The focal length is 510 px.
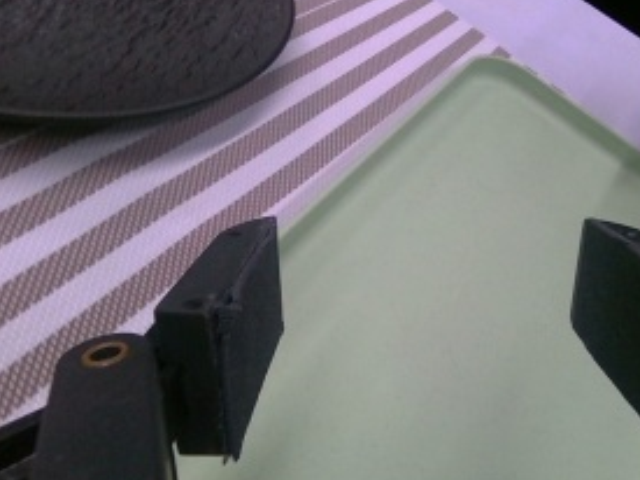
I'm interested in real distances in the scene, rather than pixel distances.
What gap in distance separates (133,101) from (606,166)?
0.26 metres

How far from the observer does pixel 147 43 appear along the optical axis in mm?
226

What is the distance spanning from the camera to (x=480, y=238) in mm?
224

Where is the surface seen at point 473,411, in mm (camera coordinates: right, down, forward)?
(55, 61, 173)

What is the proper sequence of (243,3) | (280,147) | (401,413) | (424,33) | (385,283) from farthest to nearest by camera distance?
(424,33) > (243,3) > (280,147) > (385,283) > (401,413)

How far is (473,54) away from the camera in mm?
321

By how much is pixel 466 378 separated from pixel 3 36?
21.8 cm

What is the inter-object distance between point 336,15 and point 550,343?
22.2cm

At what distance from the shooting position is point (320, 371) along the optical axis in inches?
6.63

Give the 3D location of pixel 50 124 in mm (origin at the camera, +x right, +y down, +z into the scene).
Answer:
(-101, -43, 201)

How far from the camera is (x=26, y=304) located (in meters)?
0.16

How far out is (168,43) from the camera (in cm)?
22.8

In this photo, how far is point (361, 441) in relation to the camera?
15.8 cm

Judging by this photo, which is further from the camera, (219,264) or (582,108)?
(582,108)

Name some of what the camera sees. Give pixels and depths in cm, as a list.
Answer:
- plate (70,31): 21.8 cm
- tray floor (443,353): 18.4 cm

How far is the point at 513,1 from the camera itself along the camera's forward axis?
389 mm

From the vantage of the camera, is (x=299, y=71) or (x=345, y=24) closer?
(x=299, y=71)

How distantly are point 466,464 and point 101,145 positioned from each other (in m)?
0.18
